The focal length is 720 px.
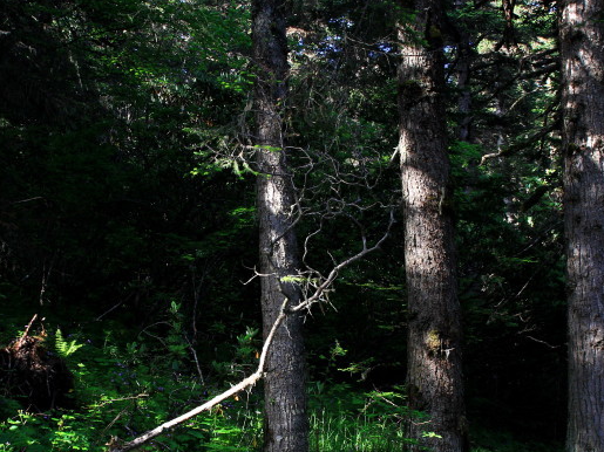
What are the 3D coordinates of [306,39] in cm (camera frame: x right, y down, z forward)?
(4, -216, 851)

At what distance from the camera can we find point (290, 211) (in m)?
6.40

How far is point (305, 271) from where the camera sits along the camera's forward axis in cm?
719

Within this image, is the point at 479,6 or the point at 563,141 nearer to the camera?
the point at 563,141

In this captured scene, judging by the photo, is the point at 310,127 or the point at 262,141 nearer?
the point at 262,141

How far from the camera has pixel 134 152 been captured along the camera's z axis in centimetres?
1246

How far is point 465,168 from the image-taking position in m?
11.7

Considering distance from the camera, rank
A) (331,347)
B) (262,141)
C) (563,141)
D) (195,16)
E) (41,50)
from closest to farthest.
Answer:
1. (262,141)
2. (195,16)
3. (563,141)
4. (331,347)
5. (41,50)

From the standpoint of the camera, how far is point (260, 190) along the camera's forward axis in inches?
256

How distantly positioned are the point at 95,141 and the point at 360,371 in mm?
5894

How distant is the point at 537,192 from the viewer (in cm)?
1020

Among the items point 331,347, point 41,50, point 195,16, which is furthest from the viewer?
point 41,50

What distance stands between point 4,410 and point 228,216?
16.5ft

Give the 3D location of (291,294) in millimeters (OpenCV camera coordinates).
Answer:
(-100, 605, 6286)

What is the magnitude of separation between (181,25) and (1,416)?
4511 millimetres

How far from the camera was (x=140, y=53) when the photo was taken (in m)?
8.38

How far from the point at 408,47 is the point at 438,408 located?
13.1 ft

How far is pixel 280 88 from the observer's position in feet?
21.7

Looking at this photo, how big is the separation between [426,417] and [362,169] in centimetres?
276

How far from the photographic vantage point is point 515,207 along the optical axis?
11.5 metres

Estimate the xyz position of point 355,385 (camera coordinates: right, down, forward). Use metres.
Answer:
(0.83, 2.51, 11.19)

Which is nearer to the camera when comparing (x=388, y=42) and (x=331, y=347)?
(x=388, y=42)

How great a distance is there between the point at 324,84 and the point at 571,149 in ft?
11.7
